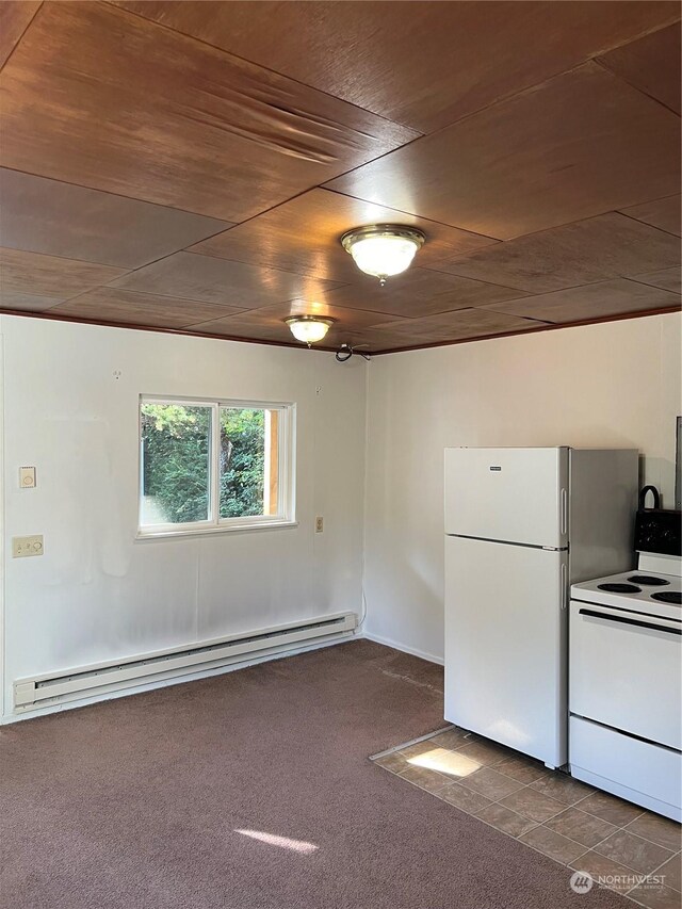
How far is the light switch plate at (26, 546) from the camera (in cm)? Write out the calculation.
Opposite edges: (11, 548), (43, 545)
Actual size ≈ 18.5 cm
Size in pixels = sqrt((43 - 11)^2 + (548 - 545)^2) = 32 px
Focal length ≈ 680 px
Distance from the camera = focal length * actual size / size in pixels = 680 * 18.5 / 32 = 393.1 cm
